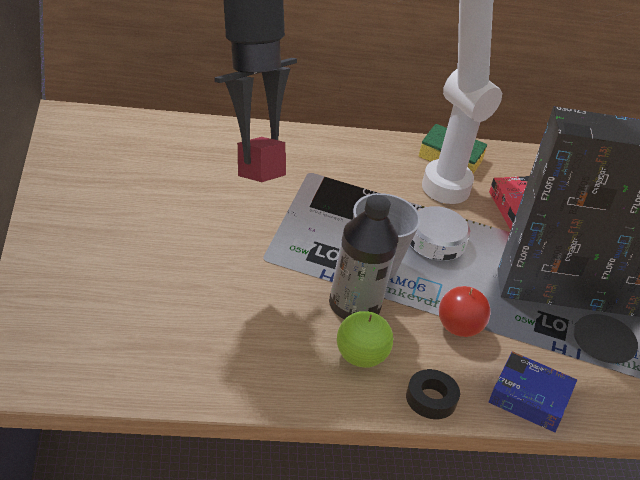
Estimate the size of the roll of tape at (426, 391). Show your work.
True size ≈ 6.2 cm
Endpoints: (408, 385), (457, 402)
Size in the image = √((457 - 408)² + (402 - 385)²) = 52 px
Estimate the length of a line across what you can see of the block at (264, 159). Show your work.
True size ≈ 5.7 cm
Endpoints: (238, 159), (285, 159)
Size in the image = 285 - 238 = 47 px
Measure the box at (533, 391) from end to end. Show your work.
True size ≈ 8.8 cm
Endpoints: (499, 376), (566, 406)
Size in the image = √((566 - 499)² + (406 - 376)²) = 73 px
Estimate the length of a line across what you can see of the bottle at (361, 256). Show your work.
True size ≈ 6.9 cm
Endpoints: (339, 251), (392, 264)
Size in the image = √((392 - 339)² + (264 - 251)²) = 55 px
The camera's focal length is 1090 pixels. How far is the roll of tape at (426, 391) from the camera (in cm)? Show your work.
Distance = focal length · true size / size in the image = 1090 · 6.2 / 52 = 130.0 cm
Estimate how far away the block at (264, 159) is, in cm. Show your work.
Distance = focal length · true size / size in the image = 1090 · 5.7 / 47 = 132.2 cm
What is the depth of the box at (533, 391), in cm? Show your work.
Distance = focal length · true size / size in the image = 1090 · 8.8 / 73 = 131.4 cm
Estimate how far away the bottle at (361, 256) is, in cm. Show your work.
Distance = focal length · true size / size in the image = 1090 · 6.9 / 55 = 136.7 cm
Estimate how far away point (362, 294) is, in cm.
137.2
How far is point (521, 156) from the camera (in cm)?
174.3
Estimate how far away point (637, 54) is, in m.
1.88
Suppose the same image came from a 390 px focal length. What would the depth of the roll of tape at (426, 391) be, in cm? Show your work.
Distance = focal length · true size / size in the image = 390 · 6.2 / 52 = 46.5 cm
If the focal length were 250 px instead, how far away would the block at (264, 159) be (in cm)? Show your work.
Distance = focal length · true size / size in the image = 250 · 5.7 / 47 = 30.3 cm
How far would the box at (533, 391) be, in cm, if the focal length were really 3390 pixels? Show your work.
Distance = focal length · true size / size in the image = 3390 · 8.8 / 73 = 408.7 cm
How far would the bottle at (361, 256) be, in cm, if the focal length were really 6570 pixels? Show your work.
Distance = focal length · true size / size in the image = 6570 · 6.9 / 55 = 824.2 cm
